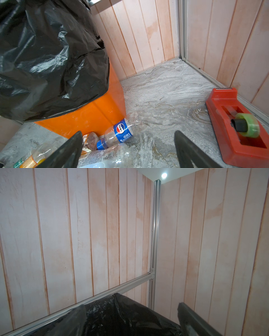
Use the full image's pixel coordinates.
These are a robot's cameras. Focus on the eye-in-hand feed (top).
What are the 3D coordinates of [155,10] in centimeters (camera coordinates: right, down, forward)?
(13.1, -31.6, 43.4)

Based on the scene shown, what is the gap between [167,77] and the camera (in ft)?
1.450

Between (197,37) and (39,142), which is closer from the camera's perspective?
(197,37)

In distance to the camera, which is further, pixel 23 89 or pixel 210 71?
pixel 210 71

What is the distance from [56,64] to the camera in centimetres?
16.4

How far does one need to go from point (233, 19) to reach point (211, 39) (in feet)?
0.296

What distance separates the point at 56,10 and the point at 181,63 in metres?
0.502

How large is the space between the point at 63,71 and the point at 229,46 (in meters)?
0.474

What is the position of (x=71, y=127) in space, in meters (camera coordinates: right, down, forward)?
(-0.180, 0.135, 0.300)

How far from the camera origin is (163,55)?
1.824ft

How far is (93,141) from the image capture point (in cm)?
30.8

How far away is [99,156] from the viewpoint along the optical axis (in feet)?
0.796

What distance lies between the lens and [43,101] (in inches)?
7.95

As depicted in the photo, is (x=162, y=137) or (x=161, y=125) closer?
(x=162, y=137)

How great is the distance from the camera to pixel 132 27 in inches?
18.29

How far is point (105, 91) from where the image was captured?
0.804 ft

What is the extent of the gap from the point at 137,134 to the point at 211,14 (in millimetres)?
458

